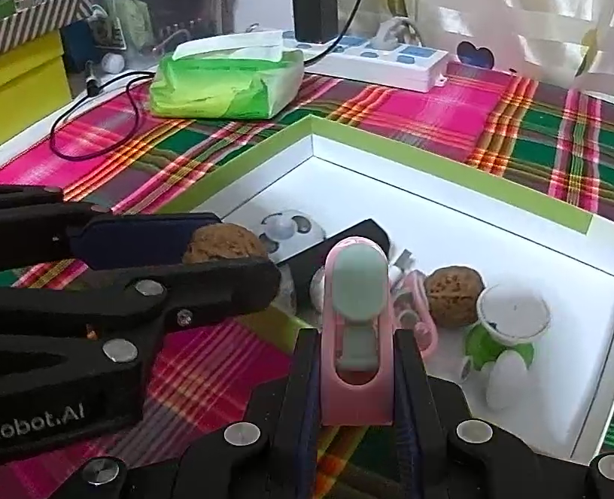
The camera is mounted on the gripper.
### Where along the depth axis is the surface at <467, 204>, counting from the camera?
27.1 centimeters.

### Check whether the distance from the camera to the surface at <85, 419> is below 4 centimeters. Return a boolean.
False

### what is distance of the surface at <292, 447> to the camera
7.8 centimeters.

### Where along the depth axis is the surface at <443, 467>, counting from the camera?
7.2 centimeters.

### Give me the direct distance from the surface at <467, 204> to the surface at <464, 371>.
11.6 centimeters.

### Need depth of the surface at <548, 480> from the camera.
6.6 centimeters.

